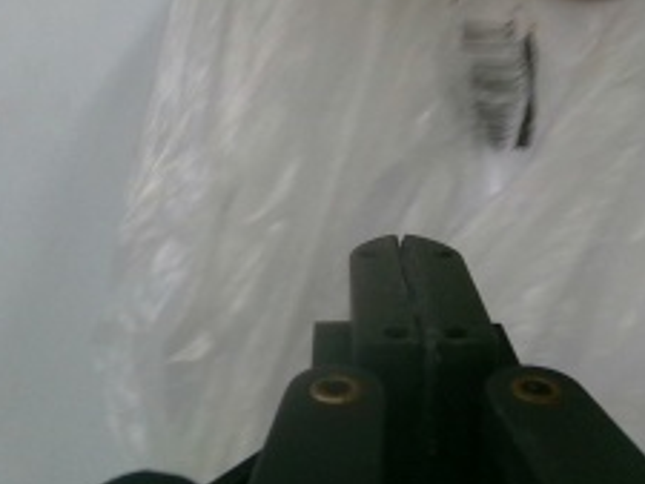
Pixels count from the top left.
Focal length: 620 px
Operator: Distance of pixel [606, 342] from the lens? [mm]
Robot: 158
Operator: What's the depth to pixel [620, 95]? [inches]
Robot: 6.9
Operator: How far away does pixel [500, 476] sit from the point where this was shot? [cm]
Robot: 6.9
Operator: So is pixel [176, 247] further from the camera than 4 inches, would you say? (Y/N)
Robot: Y.
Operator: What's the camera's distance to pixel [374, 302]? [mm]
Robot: 91
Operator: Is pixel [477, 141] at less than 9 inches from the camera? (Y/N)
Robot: Y.
